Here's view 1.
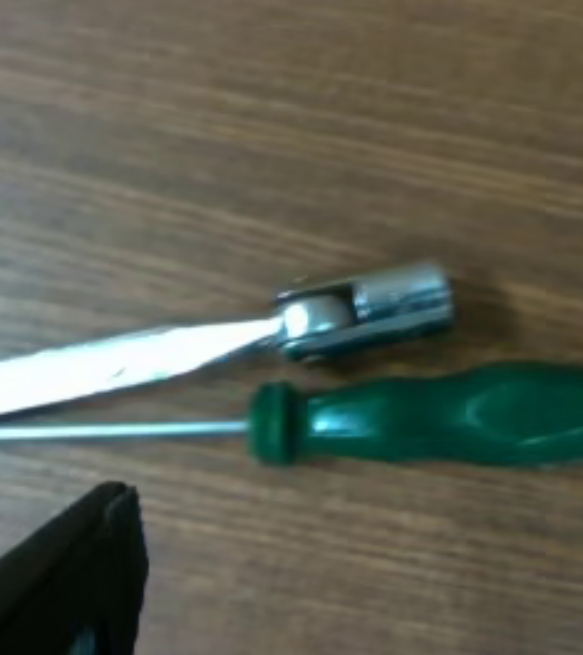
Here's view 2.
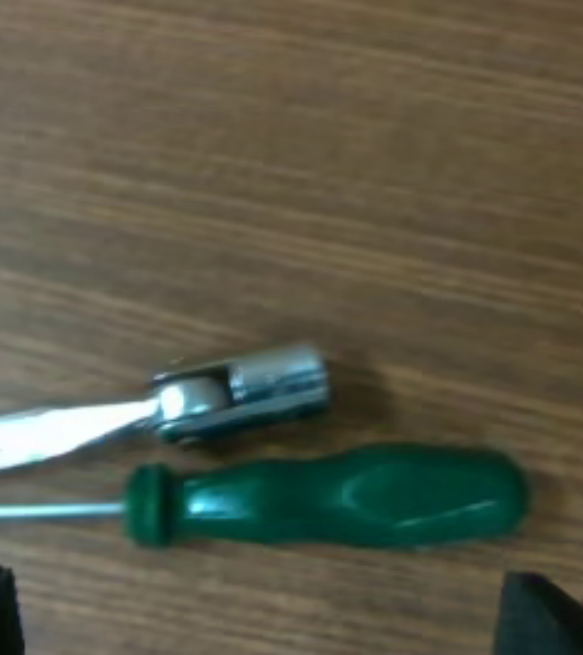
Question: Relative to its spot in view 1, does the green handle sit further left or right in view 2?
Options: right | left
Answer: left

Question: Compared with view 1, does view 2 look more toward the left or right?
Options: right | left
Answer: right

